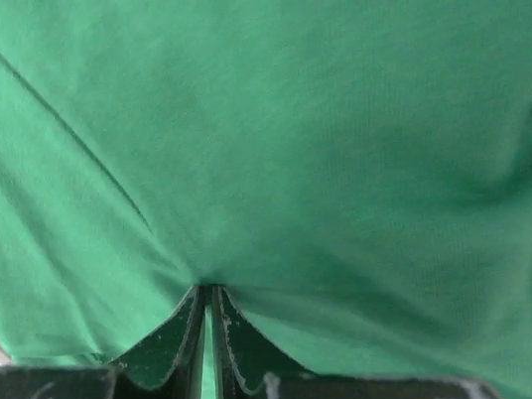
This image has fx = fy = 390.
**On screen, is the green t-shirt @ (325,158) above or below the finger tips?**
Above

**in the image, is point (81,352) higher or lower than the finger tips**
Lower

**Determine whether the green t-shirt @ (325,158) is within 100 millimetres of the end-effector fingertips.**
Yes

